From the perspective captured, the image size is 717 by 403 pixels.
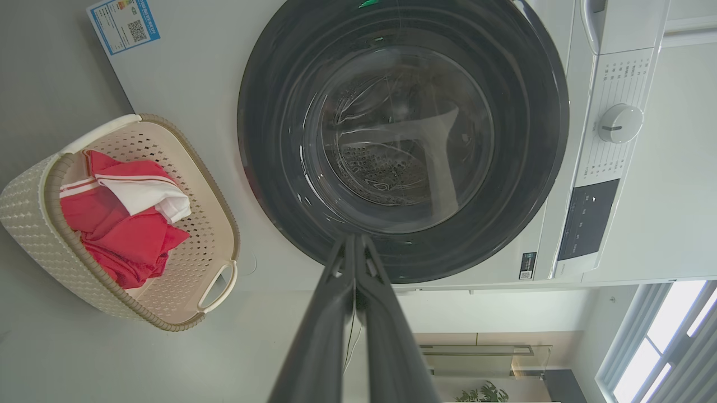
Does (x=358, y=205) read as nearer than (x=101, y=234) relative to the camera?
No

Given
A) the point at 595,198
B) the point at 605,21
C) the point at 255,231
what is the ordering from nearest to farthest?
the point at 605,21
the point at 595,198
the point at 255,231

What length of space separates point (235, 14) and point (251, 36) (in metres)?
0.031

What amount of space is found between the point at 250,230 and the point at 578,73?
1.818 ft

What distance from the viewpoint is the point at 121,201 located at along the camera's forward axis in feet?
1.200

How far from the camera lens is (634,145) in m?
0.356

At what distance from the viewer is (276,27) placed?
32.7 cm

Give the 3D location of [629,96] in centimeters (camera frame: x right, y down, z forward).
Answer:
(35.2, -16.0, 33.3)

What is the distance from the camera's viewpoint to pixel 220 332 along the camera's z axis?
26.59 inches

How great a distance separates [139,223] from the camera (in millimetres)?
388

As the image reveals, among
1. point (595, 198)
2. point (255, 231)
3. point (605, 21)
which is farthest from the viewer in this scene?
point (255, 231)

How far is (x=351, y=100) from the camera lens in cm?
43.5

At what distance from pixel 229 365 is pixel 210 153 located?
21.60 inches

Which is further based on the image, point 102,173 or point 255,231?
point 255,231

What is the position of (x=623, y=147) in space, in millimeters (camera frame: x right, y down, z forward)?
(371, -101, 364)

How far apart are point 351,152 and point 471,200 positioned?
21.5 centimetres

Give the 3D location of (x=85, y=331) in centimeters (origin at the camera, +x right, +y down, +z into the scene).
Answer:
(-39.8, 16.3, 37.7)

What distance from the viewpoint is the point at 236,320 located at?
0.742 m

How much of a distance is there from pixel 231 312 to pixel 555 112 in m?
0.807

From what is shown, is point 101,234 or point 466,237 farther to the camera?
point 466,237

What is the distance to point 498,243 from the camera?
1.382 feet

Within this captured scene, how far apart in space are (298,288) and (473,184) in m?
0.395

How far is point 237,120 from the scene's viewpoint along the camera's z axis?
0.382m
